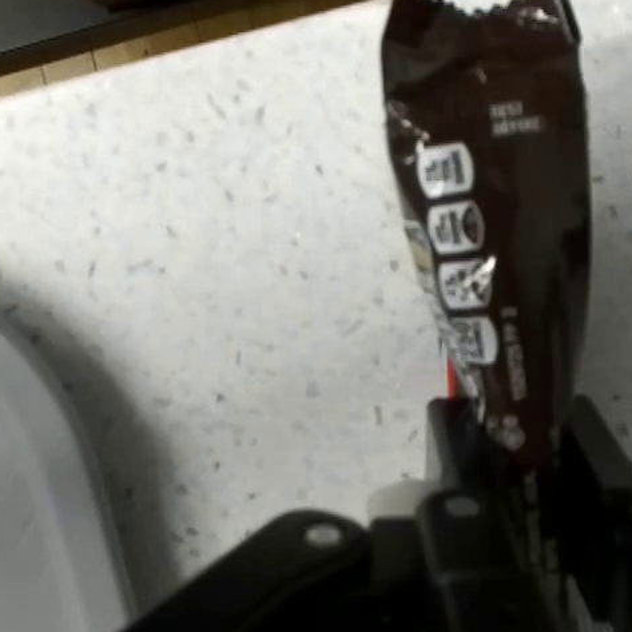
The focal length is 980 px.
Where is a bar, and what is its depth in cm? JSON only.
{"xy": [495, 167], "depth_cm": 13.3}
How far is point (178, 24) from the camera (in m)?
1.031
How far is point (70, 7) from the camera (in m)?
1.007
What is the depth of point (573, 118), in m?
0.135
